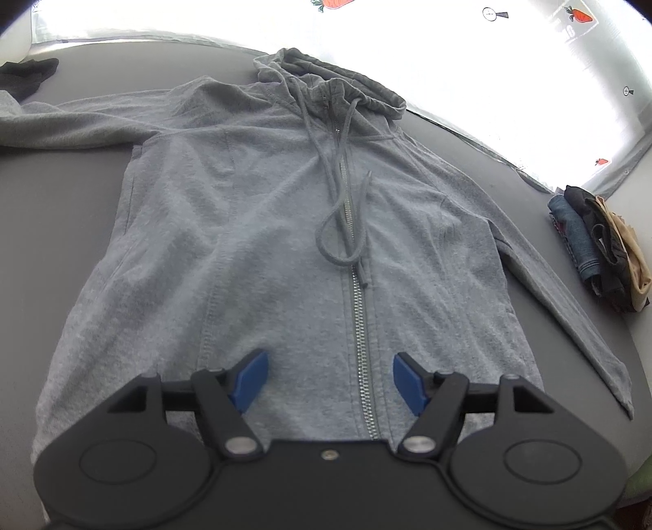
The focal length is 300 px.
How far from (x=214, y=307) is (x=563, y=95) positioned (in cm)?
77.0

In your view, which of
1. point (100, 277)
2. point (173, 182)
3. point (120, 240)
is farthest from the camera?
point (173, 182)

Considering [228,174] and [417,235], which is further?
[417,235]

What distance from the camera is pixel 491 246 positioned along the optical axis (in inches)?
11.68

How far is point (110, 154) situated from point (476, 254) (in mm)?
369

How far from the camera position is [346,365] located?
17.2 cm

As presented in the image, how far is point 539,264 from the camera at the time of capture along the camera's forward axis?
392 mm

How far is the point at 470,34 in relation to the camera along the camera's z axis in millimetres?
366

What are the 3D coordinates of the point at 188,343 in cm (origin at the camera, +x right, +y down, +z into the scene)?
(-6.9, 3.0, 13.1)

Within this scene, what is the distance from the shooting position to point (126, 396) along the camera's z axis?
0.224 ft

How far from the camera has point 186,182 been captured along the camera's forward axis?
0.197 metres

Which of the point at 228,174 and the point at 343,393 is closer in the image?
the point at 343,393

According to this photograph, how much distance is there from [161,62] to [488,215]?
0.549 meters

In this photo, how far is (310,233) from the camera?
0.732 feet

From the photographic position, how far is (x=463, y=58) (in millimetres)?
415

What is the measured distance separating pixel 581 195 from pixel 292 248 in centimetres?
67.1

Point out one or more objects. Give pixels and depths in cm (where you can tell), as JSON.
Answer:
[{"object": "grey zip hoodie", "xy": [261, 228], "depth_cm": 19.4}, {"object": "grey table", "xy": [53, 212]}]

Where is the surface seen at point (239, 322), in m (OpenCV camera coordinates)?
(-0.050, 0.023, 0.157)
